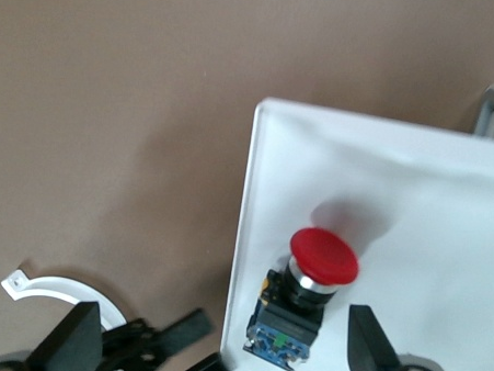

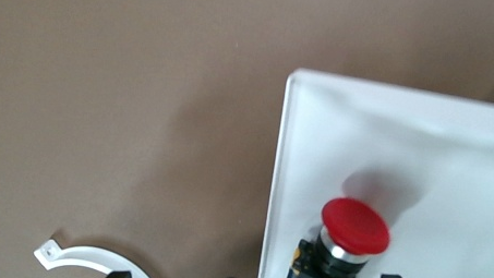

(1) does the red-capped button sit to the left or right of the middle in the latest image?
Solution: right
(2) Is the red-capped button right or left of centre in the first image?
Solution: right
